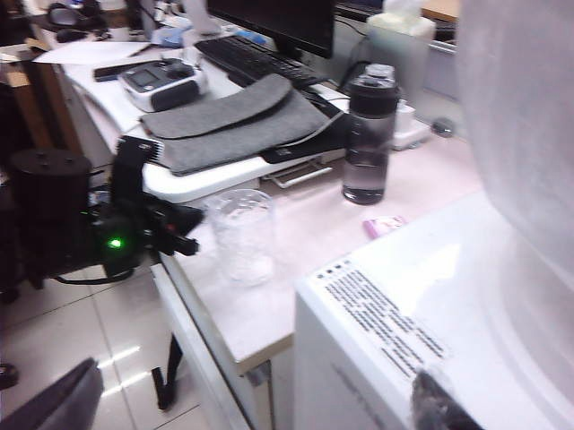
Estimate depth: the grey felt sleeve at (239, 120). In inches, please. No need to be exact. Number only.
28
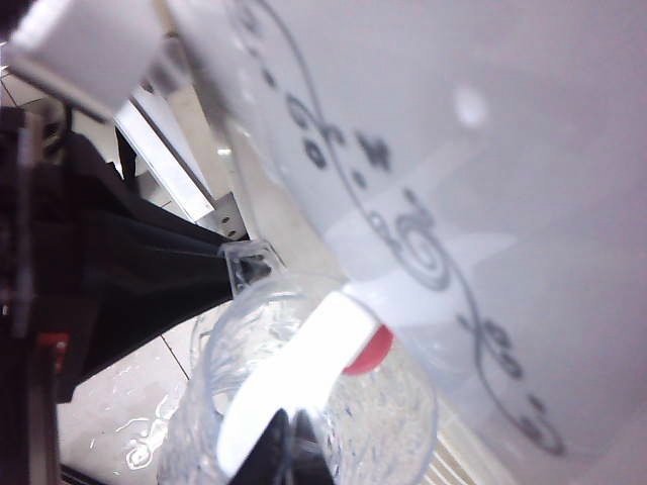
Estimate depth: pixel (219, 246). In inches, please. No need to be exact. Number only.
7
